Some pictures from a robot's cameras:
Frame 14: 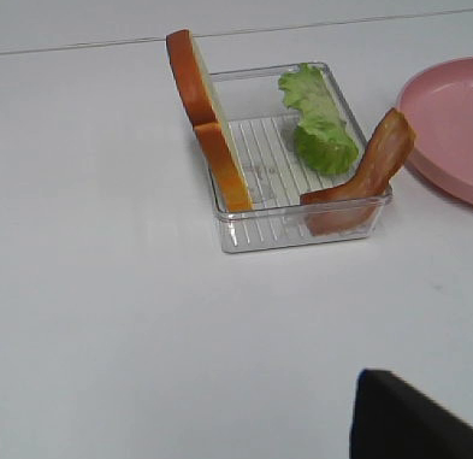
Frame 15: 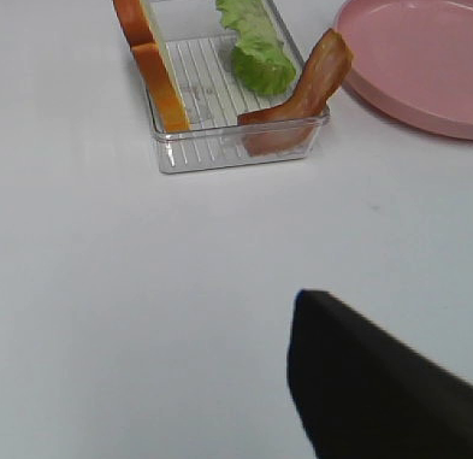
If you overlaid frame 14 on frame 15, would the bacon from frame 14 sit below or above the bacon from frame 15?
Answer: below
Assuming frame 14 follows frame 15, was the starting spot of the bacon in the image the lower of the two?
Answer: no
